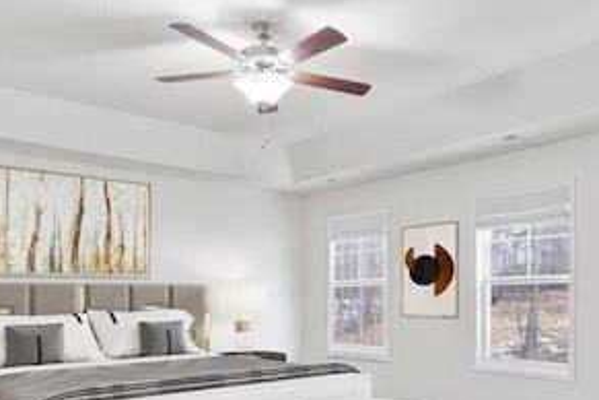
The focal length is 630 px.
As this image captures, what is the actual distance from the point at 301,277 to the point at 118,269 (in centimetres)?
228

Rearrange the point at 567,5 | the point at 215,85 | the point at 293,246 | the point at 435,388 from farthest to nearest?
the point at 293,246, the point at 435,388, the point at 215,85, the point at 567,5

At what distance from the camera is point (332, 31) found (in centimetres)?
297

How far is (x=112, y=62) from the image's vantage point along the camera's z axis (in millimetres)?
4349

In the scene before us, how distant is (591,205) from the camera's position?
4.67m

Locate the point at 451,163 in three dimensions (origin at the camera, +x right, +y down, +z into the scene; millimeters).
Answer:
(1397, -308, 5698)

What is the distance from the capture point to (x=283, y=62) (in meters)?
3.54

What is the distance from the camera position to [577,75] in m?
4.13

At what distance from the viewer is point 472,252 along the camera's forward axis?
18.0 ft

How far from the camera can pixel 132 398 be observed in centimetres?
312

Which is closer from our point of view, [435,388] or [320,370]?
[320,370]

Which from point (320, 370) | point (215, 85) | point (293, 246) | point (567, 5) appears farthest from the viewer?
point (293, 246)

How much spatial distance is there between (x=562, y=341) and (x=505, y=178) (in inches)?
57.1

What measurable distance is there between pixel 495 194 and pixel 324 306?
2.52 m

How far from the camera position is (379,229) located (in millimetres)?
6467

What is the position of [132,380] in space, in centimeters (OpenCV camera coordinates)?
(-93, 102, 348)

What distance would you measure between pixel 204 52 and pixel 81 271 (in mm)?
2509

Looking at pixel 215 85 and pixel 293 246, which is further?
pixel 293 246

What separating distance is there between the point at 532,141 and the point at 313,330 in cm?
340

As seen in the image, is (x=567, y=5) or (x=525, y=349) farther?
(x=525, y=349)

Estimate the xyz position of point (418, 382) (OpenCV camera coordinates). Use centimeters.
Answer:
(117, 177, 583)

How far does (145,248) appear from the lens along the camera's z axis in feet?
19.8

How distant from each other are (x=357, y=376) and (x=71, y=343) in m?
2.19
